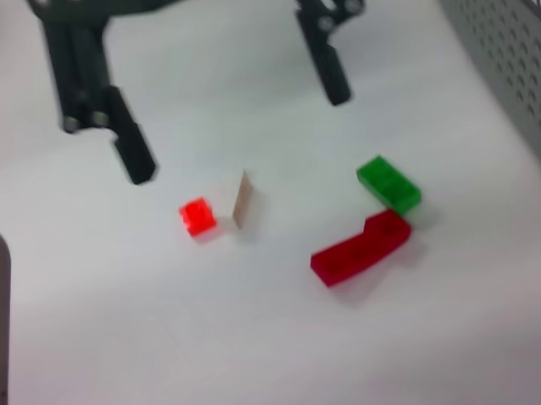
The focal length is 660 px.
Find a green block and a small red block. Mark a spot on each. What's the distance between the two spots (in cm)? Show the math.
Green block: at (386, 184), depth ≈ 33.1 cm
Small red block: at (196, 213), depth ≈ 35.5 cm
Gap in the image plane ≈ 9.7 cm
Depth gap = 35.5 − 33.1 = 2.4 cm
Total distance = √(gap in the image plane² + depth gap²) = √(9.7² + 2.4²) = 10.0 cm
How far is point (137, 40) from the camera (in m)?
0.49
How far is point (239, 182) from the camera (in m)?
0.36
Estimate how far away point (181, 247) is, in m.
0.36
